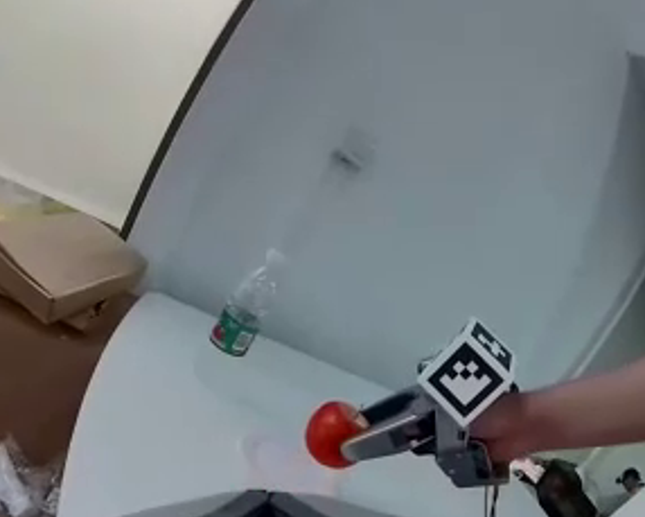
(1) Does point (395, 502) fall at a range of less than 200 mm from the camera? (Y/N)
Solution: N
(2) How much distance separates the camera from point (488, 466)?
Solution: 29.7 cm
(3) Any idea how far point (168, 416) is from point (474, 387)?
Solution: 35.0 cm
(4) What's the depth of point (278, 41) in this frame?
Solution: 68.7 cm
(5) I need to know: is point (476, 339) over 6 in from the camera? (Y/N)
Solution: Y
